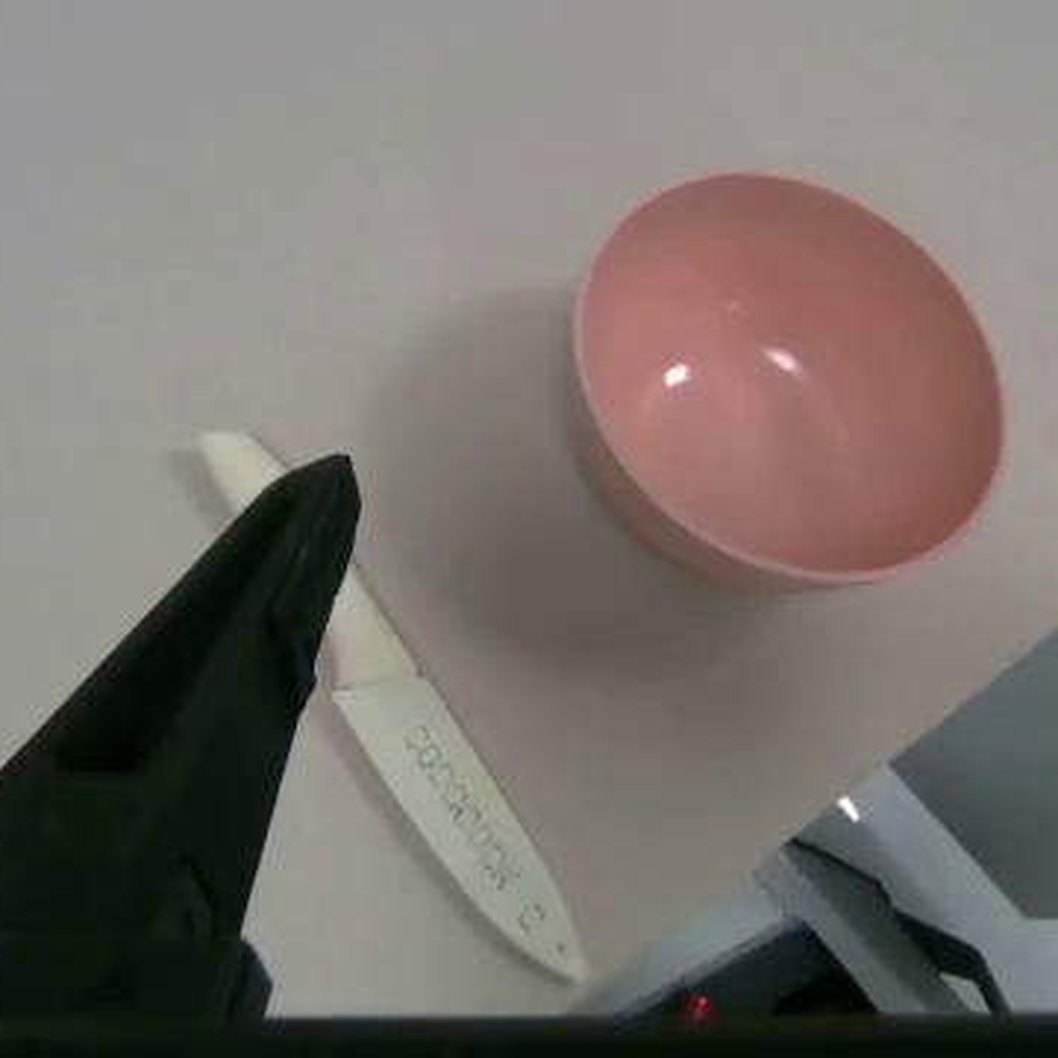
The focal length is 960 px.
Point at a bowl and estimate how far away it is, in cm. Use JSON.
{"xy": [786, 371], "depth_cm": 38.4}
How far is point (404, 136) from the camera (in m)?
0.406
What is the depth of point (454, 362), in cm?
37.0
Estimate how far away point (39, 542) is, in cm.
30.4
